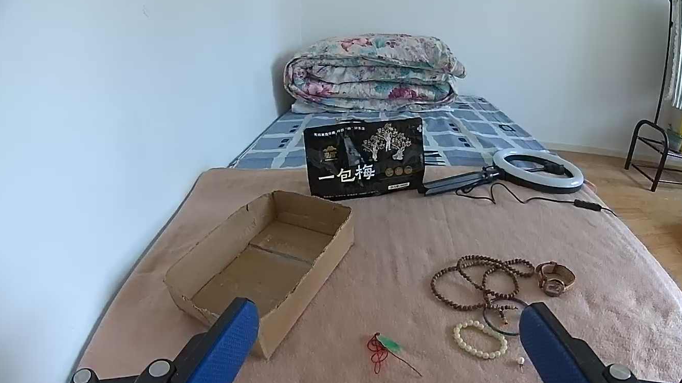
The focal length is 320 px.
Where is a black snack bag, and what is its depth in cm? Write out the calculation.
Pixel: (354, 158)
Edge pixels: (307, 164), (423, 150)
Size in pixels = √((423 - 307)² + (164 - 150)²) = 117 px
True size ≈ 23.4 cm
Distance = focal length · true size / size in pixels = 320 · 23.4 / 117 = 64.0 cm
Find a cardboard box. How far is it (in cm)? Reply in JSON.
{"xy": [280, 246], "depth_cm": 48.6}
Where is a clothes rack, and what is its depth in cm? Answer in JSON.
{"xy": [651, 142], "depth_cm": 149.2}
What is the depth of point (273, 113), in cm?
121.1
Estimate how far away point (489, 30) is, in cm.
151.4
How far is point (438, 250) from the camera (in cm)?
49.8
